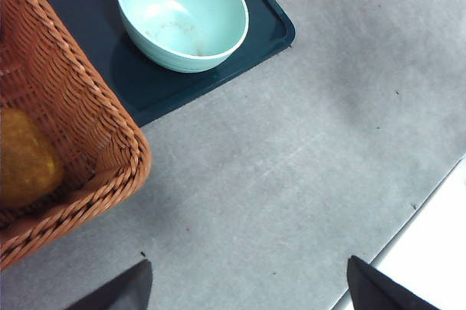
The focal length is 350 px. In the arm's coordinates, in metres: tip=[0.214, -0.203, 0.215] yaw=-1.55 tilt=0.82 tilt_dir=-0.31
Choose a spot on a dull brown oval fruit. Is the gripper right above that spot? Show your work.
Dull brown oval fruit: pixel (23, 164)
Where the gripper would land: (176, 306)
Gap right in the picture ≈ -0.116 m
Gap up in the picture ≈ 0.083 m
Picture right, in the arm's axes = (cos(yaw), sin(yaw)) = (cos(-1.55), sin(-1.55)) = (0.021, -1.000)
Picture up, in the arm's axes = (-sin(yaw), cos(yaw)) = (1.000, 0.021)
Move = gap right × picture right + gap up × picture up = -0.116 × (0.021, -1.000) + 0.083 × (1.000, 0.021) = (0.081, 0.118) m
Target = tip + move = (0.214, -0.203) + (0.081, 0.118) = (0.295, -0.085) m
Length of the move = √(0.081² + 0.118²) = 0.143 m
Lined up (within 0.02 m)? 0.143 ≥ 0.02, so no
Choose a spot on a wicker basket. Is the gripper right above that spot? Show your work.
Wicker basket: pixel (93, 138)
Where the gripper would land: (176, 306)
Gap right in the picture ≈ -0.081 m
Gap up in the picture ≈ 0.122 m
Picture right, in the arm's axes = (cos(yaw), sin(yaw)) = (cos(-1.55), sin(-1.55)) = (0.021, -1.000)
Picture up, in the arm's axes = (-sin(yaw), cos(yaw)) = (1.000, 0.021)
Move = gap right × picture right + gap up × picture up = -0.081 × (0.021, -1.000) + 0.122 × (1.000, 0.021) = (0.120, 0.084) m
Target = tip + move = (0.214, -0.203) + (0.120, 0.084) = (0.334, -0.119) m
Length of the move = √(0.120² + 0.084²) = 0.146 m
Lined up (within 0.02 m)? 0.146 ≥ 0.02, so no
